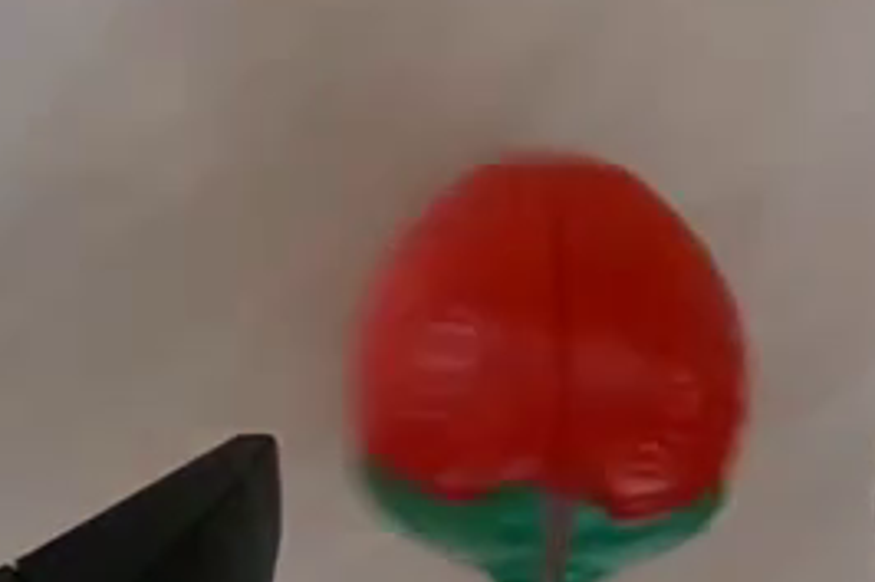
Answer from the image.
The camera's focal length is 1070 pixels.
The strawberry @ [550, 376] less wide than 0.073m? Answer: yep
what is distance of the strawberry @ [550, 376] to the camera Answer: 10cm
